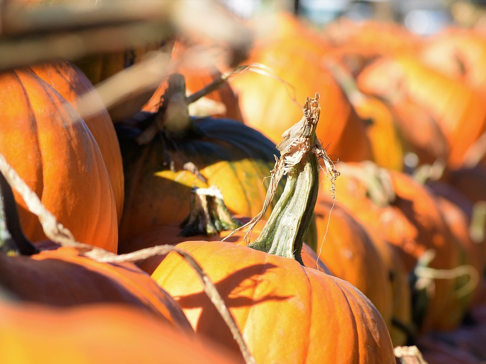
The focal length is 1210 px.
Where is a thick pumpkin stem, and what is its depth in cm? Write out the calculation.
Pixel: (295, 188)
Endpoints: (281, 255), (316, 94)
Size in pixels = √((316 - 281)² + (255 - 94)²) = 165 px
Real size ≈ 17.3 cm
Depth = focal length · real size / size in pixels = 1210 · 17.3 / 165 = 126.9 cm
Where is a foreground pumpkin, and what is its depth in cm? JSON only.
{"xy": [297, 311], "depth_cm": 119.3}
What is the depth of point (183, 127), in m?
1.577
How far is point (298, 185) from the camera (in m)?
1.260
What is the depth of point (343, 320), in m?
1.206
